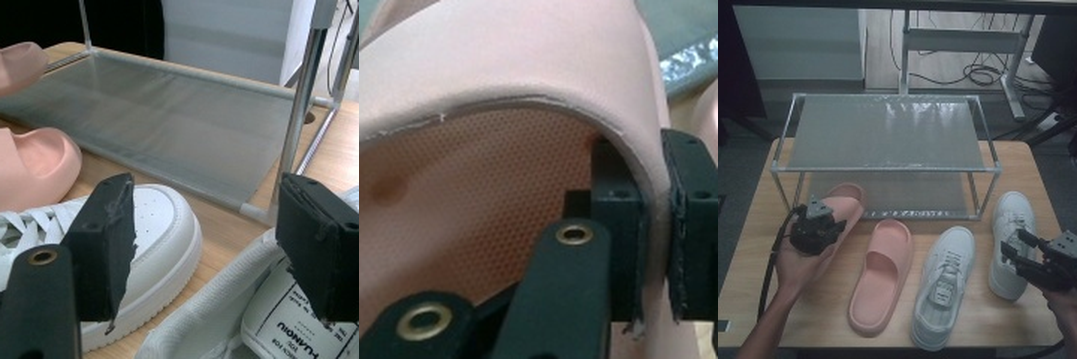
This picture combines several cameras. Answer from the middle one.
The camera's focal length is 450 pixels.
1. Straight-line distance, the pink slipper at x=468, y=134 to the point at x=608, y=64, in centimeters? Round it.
6 cm
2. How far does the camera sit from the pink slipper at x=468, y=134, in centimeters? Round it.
15 cm
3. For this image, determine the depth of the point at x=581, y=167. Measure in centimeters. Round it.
14 cm
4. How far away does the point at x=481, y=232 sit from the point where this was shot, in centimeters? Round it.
14 cm
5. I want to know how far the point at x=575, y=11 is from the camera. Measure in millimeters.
116 mm
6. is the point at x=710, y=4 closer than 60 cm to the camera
yes
